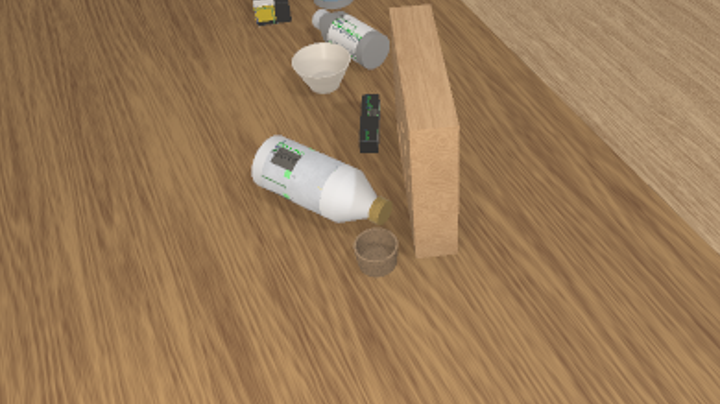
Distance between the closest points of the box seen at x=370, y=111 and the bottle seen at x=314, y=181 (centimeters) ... 5.9 centimetres
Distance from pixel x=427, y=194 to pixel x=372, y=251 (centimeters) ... 11.9 centimetres
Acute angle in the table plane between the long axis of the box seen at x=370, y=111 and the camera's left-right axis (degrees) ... 88°
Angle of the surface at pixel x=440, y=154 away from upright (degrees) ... 0°
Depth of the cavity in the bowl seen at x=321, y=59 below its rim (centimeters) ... 3.7 centimetres
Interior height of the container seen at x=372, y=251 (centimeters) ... 2.7 centimetres
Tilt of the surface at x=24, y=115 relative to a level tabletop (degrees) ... 0°
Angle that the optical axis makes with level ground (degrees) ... 47°
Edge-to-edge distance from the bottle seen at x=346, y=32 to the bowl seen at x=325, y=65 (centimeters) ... 1.4 centimetres
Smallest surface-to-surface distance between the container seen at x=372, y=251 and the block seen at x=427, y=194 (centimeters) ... 1.8 centimetres
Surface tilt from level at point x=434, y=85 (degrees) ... 0°
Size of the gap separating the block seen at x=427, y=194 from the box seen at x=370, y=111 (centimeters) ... 2.4 centimetres
